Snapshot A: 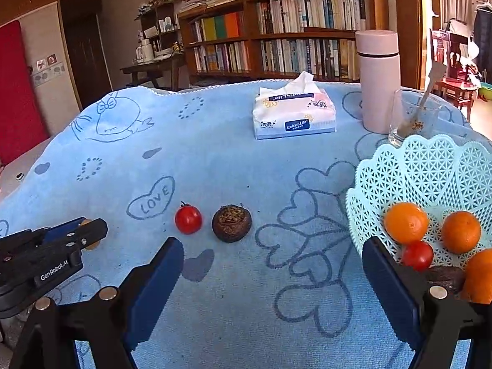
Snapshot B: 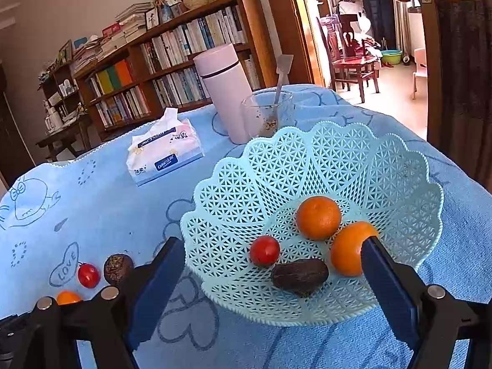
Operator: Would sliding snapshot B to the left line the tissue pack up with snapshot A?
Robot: no
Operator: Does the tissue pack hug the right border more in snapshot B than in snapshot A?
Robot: no
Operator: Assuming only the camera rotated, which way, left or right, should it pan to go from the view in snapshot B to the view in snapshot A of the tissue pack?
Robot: left
